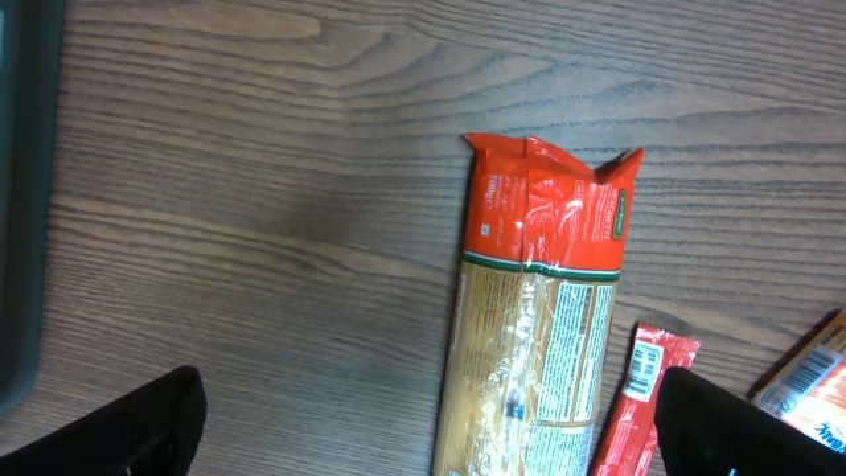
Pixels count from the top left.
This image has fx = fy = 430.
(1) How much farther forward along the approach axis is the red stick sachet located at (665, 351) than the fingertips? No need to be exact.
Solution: 12 cm
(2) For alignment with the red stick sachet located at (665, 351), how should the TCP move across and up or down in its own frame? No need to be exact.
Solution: right 14 cm, down 9 cm
